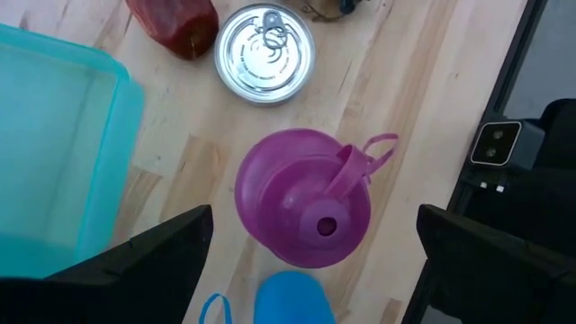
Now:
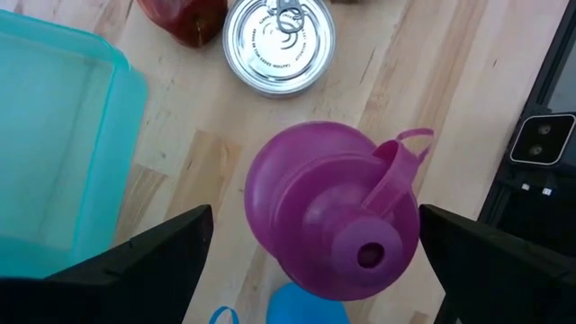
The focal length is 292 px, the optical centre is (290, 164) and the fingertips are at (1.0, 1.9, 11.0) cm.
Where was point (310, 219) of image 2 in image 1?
[286, 205]
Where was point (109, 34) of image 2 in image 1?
[108, 47]
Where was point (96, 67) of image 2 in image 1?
[97, 77]
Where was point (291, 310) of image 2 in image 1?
[276, 297]
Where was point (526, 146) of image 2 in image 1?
[483, 149]
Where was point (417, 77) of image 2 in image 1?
[388, 88]
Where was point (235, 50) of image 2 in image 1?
[225, 64]
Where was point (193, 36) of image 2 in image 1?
[188, 50]
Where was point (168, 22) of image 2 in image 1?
[166, 39]
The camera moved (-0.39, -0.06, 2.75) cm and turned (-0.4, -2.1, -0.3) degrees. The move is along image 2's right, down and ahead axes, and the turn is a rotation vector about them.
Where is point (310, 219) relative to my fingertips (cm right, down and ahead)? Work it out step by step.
In image 1: (286, 205)
Lens distortion: small
Without the rotation = (286, 205) rotated by (0.4, 2.1, 0.3) degrees = (296, 203)
Disparity in y = 203 - 219 = -16 px
Pixels from centre = 203 - 164 = 39 px
Depth = (focal length × move down - pixels from centre × move ahead) / disparity = (292 × (-0.06) - 39 × 2.75) / (-16) = (-17.52 - 107.25) / (-16) = -124.77 / (-16) = 7.8 cm
Right of the camera = (x - centre x) × depth / focal length = (310 - 290) × 7.8 / 292 = 0.5 cm
Down from the camera = (y - centre y) × depth / focal length = (219 - 164) × 7.8 / 292 = 1.5 cm
From the fingertips = (right, down, depth) - fingertips = (0.5, 1.5, 7.8) - (1.0, 1.9, 11.0) = (-0.5, -0.4, -3.2) cm
Between the fingers? maybe
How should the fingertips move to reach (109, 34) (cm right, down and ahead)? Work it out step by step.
In image 1: (108, 47)
Lens distortion: small
Without the rotation = (108, 47) rotated by (0.4, 2.1, 0.3) degrees = (123, 46)
Disparity in x = 123 - 109 = 14 px
Pixels from centre = 123 - 290 = -167 px
Depth = (focal length × move right - pixels from centre × move ahead) / disparity = (292 × (-0.39) - (-167) × 2.75) / 14 = (-113.88 - (-459.25)) / 14 = 345.37 / 14 = 24.7 cm
Right of the camera ≈ -15.6 cm
Down from the camera ≈ -11.1 cm
From the fingertips = (right, down, depth) - fingertips = (-15.6, -11.1, 24.7) - (1.0, 1.9, 11.0) = (-16.6, -13.0, 13.7) cm
Between the fingers? no
